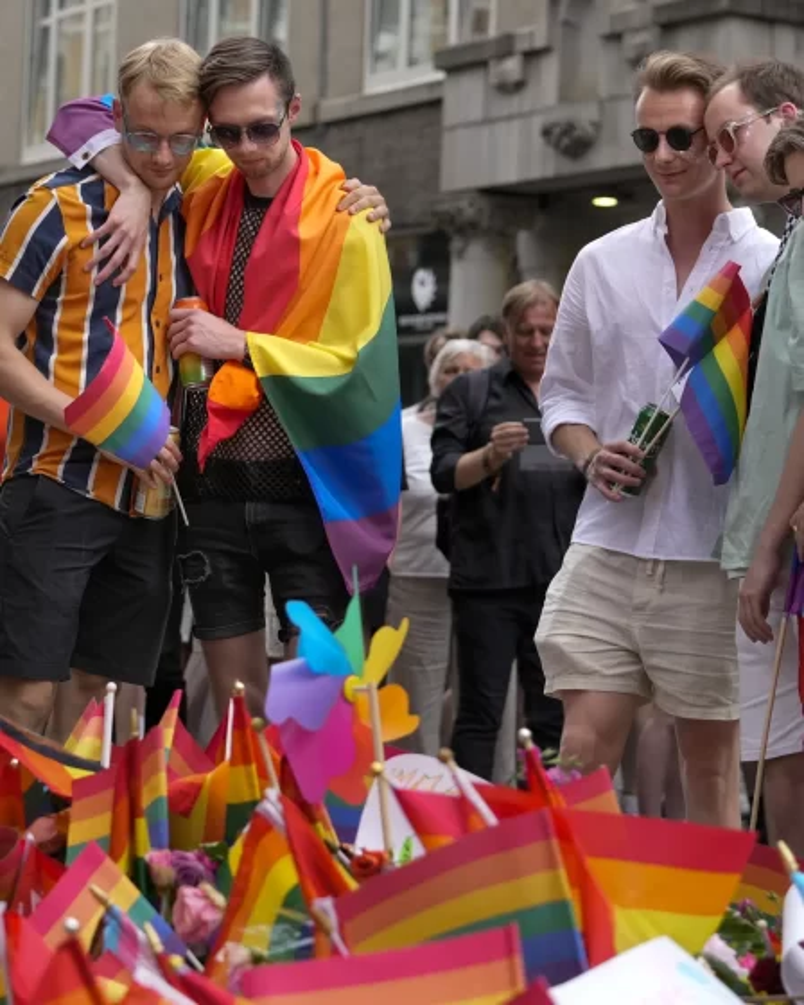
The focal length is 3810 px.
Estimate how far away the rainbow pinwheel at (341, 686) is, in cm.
386.9
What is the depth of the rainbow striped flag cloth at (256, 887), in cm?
380.9
